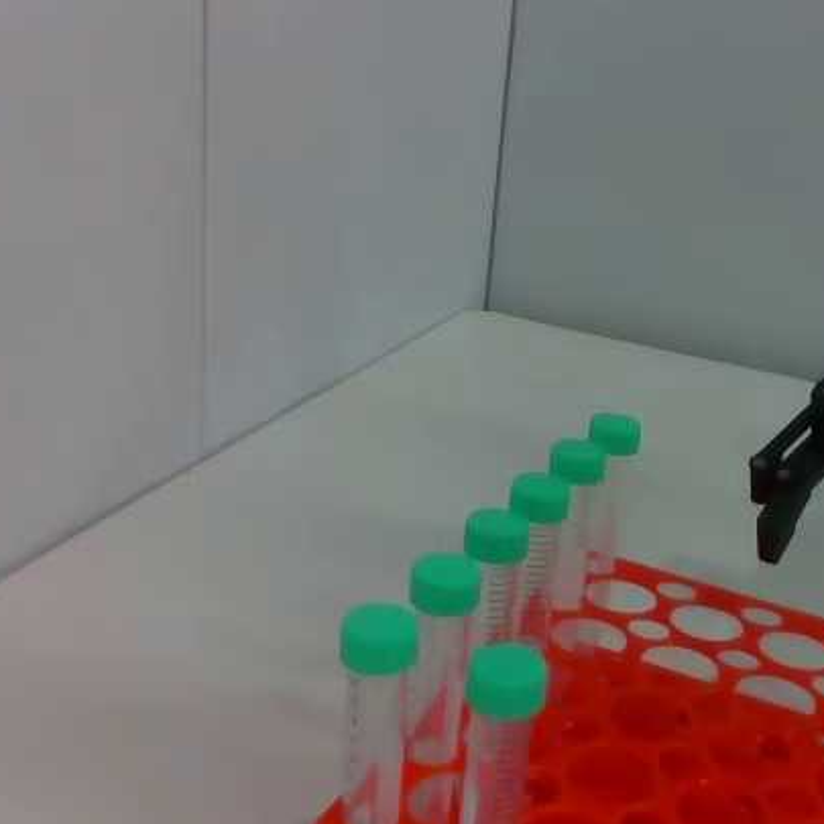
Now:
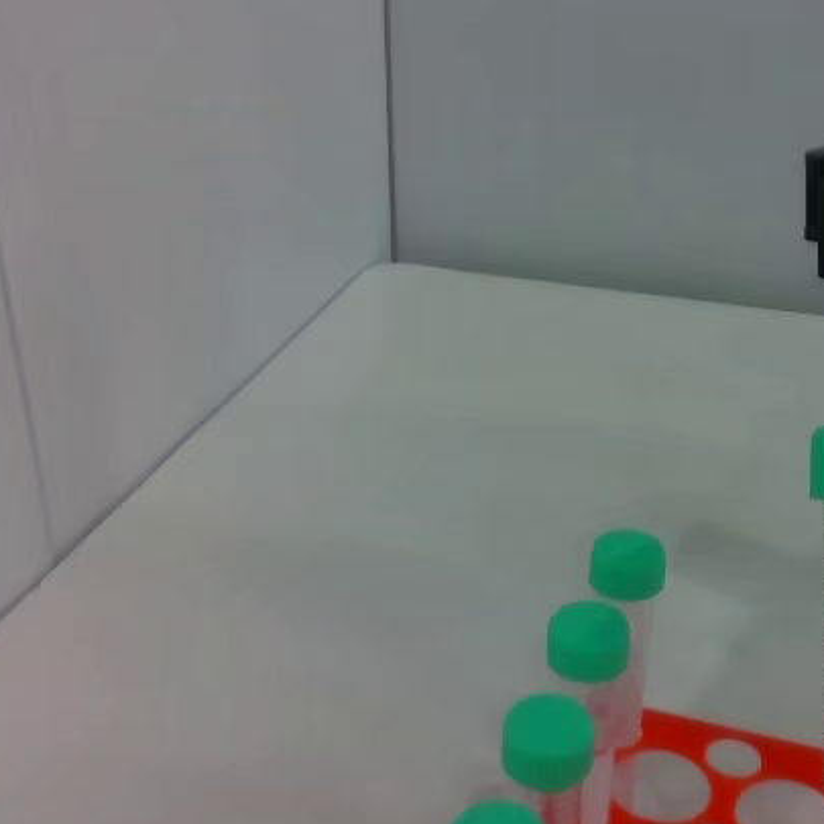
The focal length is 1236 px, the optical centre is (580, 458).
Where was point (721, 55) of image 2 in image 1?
[763, 169]
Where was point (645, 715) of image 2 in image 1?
[618, 560]
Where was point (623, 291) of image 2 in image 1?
[668, 354]
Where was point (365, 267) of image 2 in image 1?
[460, 311]
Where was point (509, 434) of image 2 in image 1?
[556, 430]
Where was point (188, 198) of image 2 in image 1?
[337, 216]
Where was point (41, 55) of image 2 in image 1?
[258, 87]
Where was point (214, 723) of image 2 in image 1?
[310, 563]
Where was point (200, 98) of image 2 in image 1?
[357, 145]
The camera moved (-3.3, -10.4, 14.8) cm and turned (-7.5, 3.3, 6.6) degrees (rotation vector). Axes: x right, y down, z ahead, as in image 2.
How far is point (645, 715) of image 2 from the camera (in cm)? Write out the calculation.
In image 1: (618, 560)
Lens distortion: small
Without the rotation = (618, 560) rotated by (7.5, -3.3, -6.6) degrees = (549, 397)
Shift in y = 397 − 715 = -318 px
Pixels from centre = 397 − 458 = -61 px
Depth = (focal length × move down − pixels from centre × move ahead) / shift = (1236 × (-10.4) − (-61) × 14.8) / (-318) = (-12854.4 − (-902.8)) / (-318) = -11951.6 / (-318) = 37.6 cm
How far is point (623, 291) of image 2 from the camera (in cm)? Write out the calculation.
In image 1: (668, 354)
Lens distortion: small
Without the rotation = (668, 354) rotated by (7.5, -3.3, -6.6) degrees = (576, 183)
Shift in y = 183 − 291 = -108 px
Pixels from centre = 183 − 458 = -275 px
Depth = (focal length × move down − pixels from centre × move ahead) / shift = (1236 × (-10.4) − (-275) × 14.8) / (-108) = (-12854.4 − (-4070)) / (-108) = -8784.4 / (-108) = 81.3 cm
